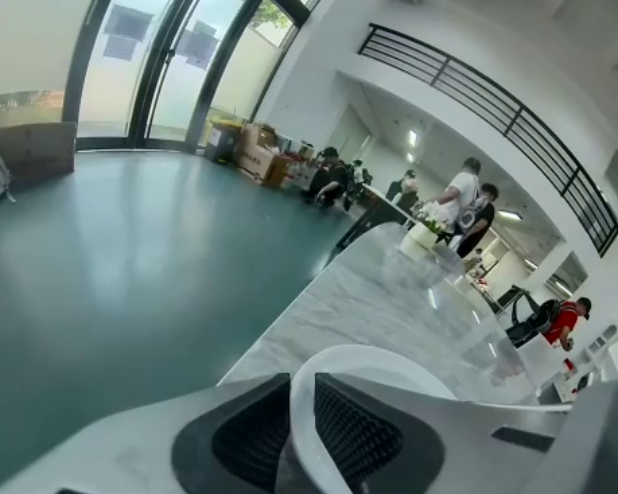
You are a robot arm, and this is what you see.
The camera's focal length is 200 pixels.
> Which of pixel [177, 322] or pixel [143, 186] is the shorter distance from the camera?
pixel [177, 322]
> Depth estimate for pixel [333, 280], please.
approximately 23.3 centimetres
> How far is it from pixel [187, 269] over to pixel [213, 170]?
approximately 182.6 centimetres
